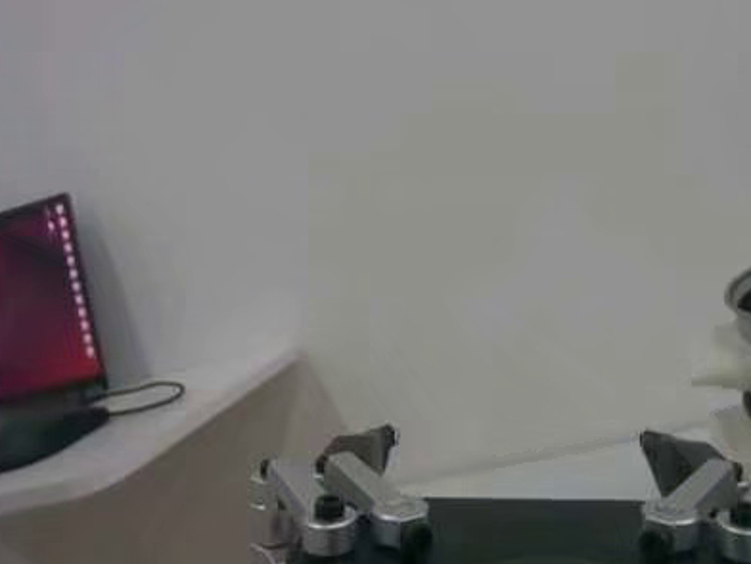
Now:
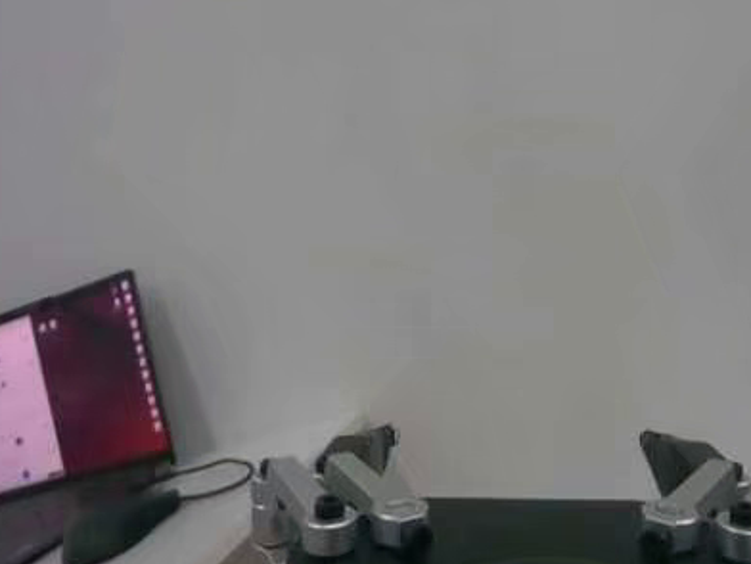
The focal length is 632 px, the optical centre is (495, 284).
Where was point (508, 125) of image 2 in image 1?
[451, 69]
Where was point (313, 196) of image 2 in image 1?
[256, 129]
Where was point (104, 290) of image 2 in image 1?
[37, 213]
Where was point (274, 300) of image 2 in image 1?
[214, 231]
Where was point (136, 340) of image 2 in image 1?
[70, 265]
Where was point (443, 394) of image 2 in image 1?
[377, 329]
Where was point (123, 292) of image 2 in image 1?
[57, 216]
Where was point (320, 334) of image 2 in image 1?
[259, 267]
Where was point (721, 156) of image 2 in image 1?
[651, 111]
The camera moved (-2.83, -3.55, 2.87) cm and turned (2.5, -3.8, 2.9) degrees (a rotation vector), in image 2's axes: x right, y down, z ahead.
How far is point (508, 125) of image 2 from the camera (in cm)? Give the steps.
Match in image 1: (451, 69)
Lens distortion: small
Corrected for the turn = (451, 69) rotated by (-2.5, 3.8, -2.9) degrees = (483, 101)
Disparity in x = 483 - 508 = -25 px
Pixels from centre = 483 - 495 = -12 px
Depth = (focal length · move right - pixels from centre · move ahead) / disparity = (632 · (-2.83) - (-12) · 2.87) / (-25) = (-1788.56 - (-34.44)) / (-25) = -1754.12 / (-25) = 70.2 cm
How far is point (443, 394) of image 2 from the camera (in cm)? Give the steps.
Match in image 1: (377, 329)
Lens distortion: small
Corrected for the turn = (377, 329) rotated by (-2.5, 3.8, -2.9) degrees = (423, 361)
Disparity in y = 361 - 394 = -33 px
Pixels from centre = 361 - 284 = 77 px
Depth = (focal length · move down - pixels from centre · move ahead) / disparity = (632 · (-3.55) - 77 · 2.87) / (-33) = (-2243.6 - 220.99) / (-33) = -2464.59 / (-33) = 74.7 cm
